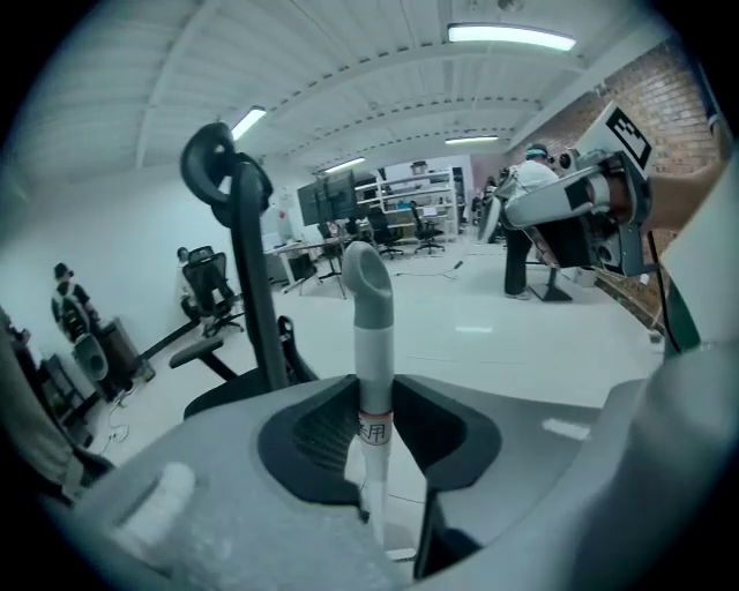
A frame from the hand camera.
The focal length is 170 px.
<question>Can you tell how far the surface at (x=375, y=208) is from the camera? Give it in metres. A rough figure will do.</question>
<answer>3.8</answer>
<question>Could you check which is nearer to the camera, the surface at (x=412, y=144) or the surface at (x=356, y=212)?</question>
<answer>surface at (x=356, y=212)</answer>
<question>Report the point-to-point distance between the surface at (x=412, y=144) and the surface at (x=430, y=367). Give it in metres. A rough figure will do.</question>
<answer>5.3</answer>
